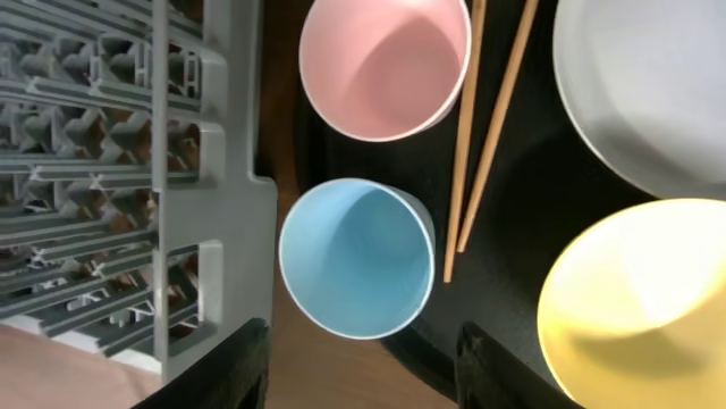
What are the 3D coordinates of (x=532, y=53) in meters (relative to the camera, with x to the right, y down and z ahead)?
(0.101, -0.088, 0.214)

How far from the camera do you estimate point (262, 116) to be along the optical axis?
0.277 meters

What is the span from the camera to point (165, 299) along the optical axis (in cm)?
19.8

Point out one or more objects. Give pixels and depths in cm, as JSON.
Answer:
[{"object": "chopsticks", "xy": [495, 132], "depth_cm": 22.1}]

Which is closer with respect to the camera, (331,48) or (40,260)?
(331,48)

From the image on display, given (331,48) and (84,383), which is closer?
(331,48)

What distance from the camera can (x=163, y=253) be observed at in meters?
0.192

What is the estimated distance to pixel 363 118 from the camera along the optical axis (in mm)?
194

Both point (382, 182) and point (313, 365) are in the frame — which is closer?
point (382, 182)

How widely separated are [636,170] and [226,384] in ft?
0.729

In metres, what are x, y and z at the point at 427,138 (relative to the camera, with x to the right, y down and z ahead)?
(0.044, -0.042, 0.239)

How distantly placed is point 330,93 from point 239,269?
0.137 m

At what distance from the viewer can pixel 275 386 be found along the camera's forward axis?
11.93 inches

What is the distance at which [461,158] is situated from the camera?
228 millimetres

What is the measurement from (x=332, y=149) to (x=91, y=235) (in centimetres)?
23.6

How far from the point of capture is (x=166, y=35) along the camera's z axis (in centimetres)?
17.8

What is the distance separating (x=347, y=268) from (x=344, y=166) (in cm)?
7.3

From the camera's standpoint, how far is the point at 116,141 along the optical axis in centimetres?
30.6
